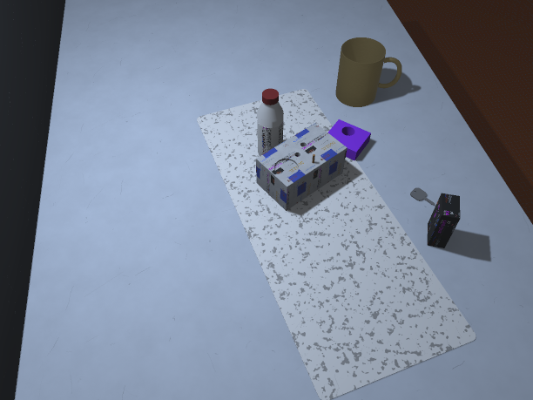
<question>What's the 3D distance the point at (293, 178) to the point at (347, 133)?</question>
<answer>approximately 21.9 cm</answer>
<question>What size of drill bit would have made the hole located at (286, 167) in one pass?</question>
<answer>approximately 4.3 cm</answer>
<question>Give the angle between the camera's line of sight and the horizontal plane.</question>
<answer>approximately 52 deg</answer>
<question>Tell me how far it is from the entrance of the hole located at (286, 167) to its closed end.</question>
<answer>approximately 0.4 cm</answer>
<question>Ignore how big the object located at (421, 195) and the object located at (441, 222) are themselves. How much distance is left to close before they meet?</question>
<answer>approximately 4.3 cm</answer>
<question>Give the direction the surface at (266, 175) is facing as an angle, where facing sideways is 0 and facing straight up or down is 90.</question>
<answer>approximately 1 deg</answer>
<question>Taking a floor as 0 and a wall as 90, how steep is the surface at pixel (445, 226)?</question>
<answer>approximately 90 deg</answer>
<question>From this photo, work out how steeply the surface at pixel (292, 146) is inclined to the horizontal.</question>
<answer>approximately 0 deg</answer>
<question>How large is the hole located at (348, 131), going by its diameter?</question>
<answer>approximately 2.6 cm</answer>
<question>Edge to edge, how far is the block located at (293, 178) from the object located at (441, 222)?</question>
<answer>approximately 18.2 cm</answer>
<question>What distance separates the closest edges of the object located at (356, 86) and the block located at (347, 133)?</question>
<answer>approximately 7.6 cm</answer>
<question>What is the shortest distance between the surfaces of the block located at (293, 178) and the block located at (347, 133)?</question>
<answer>approximately 1.9 cm</answer>
